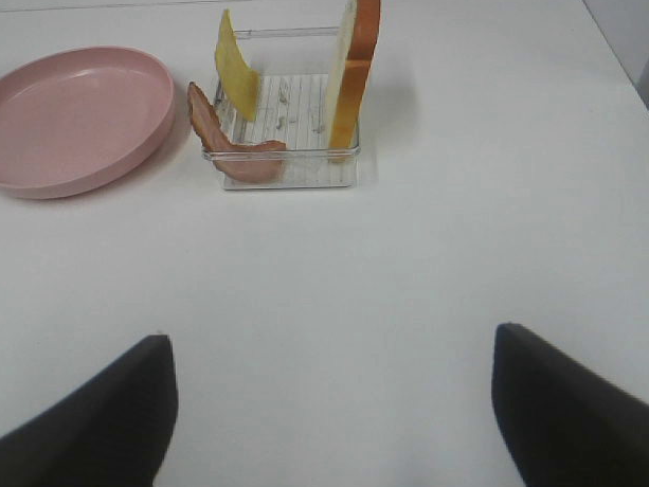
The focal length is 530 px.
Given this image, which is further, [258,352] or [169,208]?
[169,208]

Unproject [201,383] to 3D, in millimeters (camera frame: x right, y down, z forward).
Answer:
(-84, 96, 368)

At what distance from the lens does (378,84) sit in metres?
0.56

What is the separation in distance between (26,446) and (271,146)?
0.43 metres

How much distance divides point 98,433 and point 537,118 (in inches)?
20.23

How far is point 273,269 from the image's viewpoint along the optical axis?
1.385ft

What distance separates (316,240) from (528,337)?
0.33 m

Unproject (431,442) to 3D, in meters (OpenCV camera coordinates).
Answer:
(0.066, 0.123, 0.334)

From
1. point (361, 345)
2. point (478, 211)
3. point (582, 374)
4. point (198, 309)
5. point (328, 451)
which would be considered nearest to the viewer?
point (582, 374)

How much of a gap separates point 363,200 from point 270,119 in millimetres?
146

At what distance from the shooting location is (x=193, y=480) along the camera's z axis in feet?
1.08

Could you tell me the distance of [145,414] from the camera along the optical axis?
0.335 ft

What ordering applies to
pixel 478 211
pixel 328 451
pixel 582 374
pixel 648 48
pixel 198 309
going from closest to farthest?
pixel 582 374, pixel 328 451, pixel 198 309, pixel 478 211, pixel 648 48

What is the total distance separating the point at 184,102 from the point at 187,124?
3.6 cm

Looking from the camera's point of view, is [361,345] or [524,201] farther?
[524,201]

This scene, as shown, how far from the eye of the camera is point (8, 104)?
550mm

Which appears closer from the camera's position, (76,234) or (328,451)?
(328,451)

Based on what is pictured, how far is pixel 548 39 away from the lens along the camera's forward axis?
58.9 cm

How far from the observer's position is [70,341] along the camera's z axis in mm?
394

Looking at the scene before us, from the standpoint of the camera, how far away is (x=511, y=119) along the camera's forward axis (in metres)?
0.51

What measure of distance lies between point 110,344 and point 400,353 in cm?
20.9

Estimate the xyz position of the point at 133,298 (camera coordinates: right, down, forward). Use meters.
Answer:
(-0.147, 0.042, 0.414)

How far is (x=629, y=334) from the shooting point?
14.55 inches
